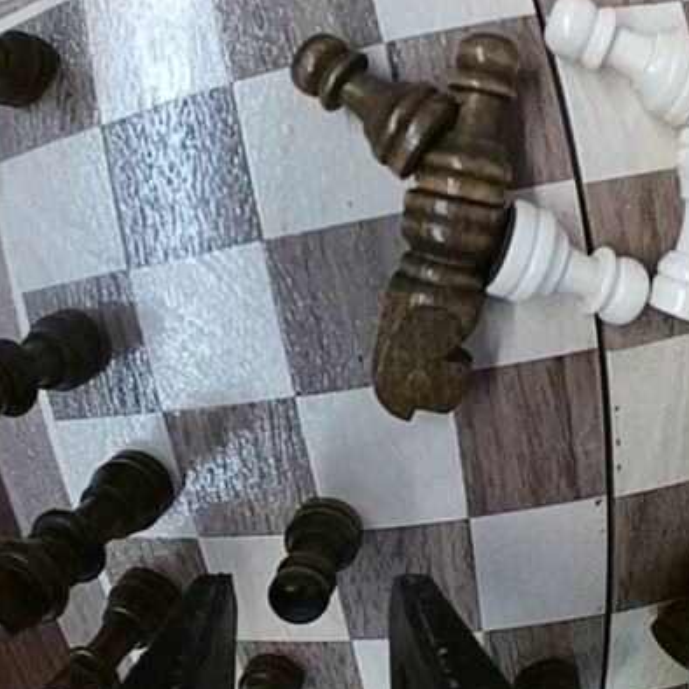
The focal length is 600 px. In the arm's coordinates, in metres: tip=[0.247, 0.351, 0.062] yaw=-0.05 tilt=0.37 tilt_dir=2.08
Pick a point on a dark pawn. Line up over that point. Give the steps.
Dark pawn: pixel (11, 65)
Going straight down, the gripper lands at: (312, 605)
Error right in the image ≈ -0.063 m
Error up in the image ≈ 0.099 m
Image right, in the arm's axes = (cos(yaw), sin(yaw)) = (cos(-0.05), sin(-0.05)) = (0.999, -0.050)
Image up, in the arm's axes = (-sin(yaw), cos(yaw)) = (0.050, 0.999)
Move = error right · image right + error up · image up = -0.063 · (0.999, -0.050) + 0.099 · (0.050, 0.999) = (-0.058, 0.102) m
Goal = tip + move = (0.247, 0.351) + (-0.058, 0.102) = (0.189, 0.453) m
Distance to move = √((-0.058)² + 0.102²) = 0.117 m
Lined up already (within 0.02 m)? 0.117 ≥ 0.02, so no
